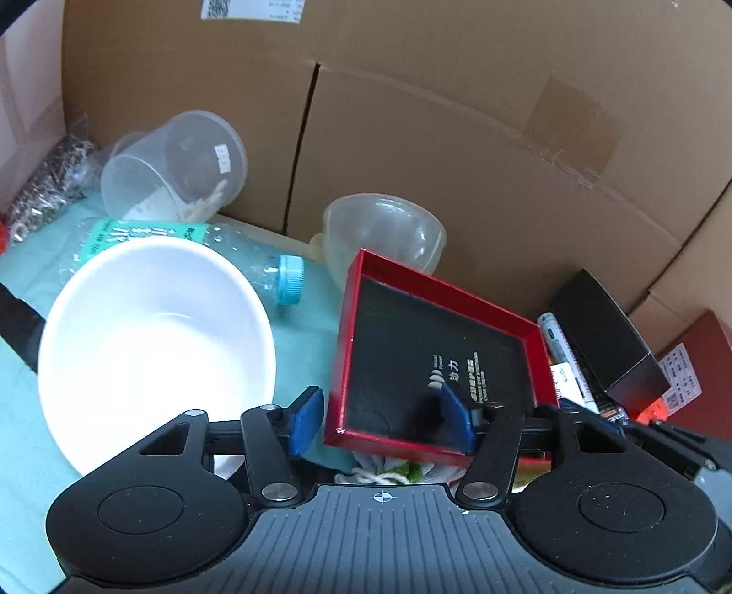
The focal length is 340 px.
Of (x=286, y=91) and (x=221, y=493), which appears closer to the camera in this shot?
(x=221, y=493)

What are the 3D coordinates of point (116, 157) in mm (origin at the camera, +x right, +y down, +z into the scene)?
(-168, -96, 156)

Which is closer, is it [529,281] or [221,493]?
[221,493]

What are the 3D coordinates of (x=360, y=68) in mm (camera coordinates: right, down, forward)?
(-11, -149, 177)

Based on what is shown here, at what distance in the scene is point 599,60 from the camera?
0.14 meters

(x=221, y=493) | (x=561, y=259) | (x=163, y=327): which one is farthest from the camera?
(x=561, y=259)

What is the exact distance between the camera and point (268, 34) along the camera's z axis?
162 millimetres

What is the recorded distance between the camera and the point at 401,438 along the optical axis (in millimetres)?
133

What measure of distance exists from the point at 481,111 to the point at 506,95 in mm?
20

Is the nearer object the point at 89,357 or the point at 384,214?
the point at 89,357

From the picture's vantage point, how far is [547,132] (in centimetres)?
18.5

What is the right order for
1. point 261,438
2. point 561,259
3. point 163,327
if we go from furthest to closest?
1. point 561,259
2. point 163,327
3. point 261,438

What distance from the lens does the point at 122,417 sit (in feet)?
0.39

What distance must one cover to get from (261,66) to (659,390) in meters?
0.39

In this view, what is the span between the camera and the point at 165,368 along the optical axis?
0.479 ft

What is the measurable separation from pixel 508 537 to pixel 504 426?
0.132ft

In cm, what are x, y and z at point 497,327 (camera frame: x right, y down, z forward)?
(7.2, 1.3, 19.9)

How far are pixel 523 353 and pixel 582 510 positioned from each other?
6.24 inches

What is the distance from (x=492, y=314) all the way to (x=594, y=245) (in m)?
0.13

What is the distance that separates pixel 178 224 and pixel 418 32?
0.18m

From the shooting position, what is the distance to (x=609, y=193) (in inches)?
8.00

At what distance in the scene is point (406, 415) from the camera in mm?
141

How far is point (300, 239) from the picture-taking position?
0.929 feet
